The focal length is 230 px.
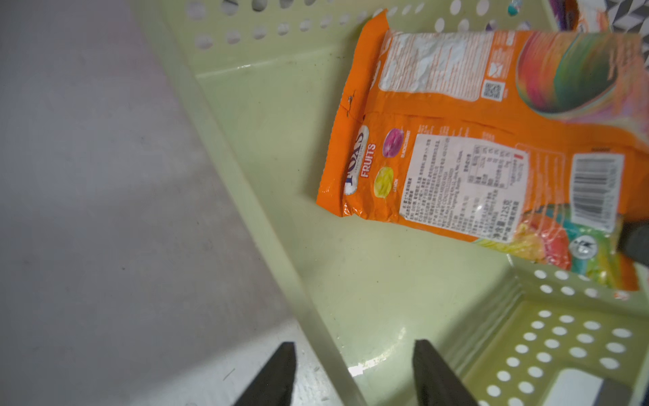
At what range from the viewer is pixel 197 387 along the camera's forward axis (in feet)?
0.23

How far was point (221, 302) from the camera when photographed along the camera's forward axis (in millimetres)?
128

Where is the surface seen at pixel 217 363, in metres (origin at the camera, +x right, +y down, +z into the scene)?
(-0.070, 0.074, 0.123)

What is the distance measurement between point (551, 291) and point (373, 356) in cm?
18.4

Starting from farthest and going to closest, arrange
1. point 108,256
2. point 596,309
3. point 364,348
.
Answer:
point 596,309, point 364,348, point 108,256

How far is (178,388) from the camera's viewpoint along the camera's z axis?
11.6 cm

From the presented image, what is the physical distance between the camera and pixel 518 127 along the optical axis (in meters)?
0.13

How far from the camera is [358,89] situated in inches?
6.41

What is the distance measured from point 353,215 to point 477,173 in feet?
0.27

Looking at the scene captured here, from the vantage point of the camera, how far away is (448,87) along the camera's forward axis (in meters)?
0.14

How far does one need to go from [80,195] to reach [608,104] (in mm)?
265

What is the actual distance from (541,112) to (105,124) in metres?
0.23

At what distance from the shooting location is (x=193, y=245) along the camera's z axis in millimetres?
127

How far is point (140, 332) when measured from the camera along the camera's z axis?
0.372 ft

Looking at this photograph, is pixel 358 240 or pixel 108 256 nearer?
pixel 108 256

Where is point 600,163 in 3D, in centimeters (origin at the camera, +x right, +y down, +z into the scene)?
(12.4, -2.5, 11.0)

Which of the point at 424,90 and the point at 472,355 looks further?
the point at 472,355

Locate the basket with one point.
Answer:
(217, 154)
